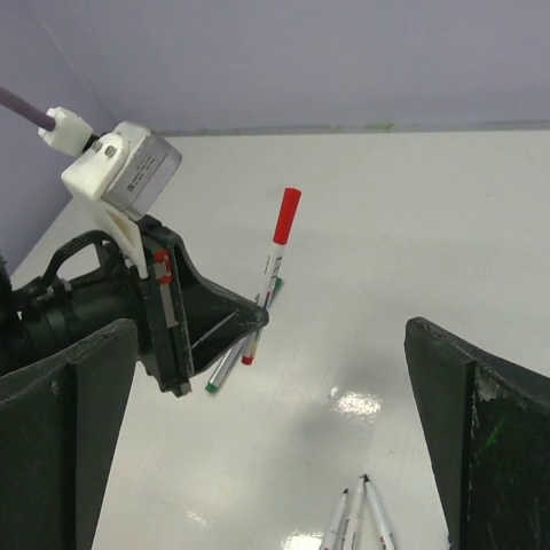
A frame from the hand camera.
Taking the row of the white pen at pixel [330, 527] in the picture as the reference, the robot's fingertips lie above it.
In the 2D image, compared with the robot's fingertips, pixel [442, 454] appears lower.
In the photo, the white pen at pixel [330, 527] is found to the right of the gripper.
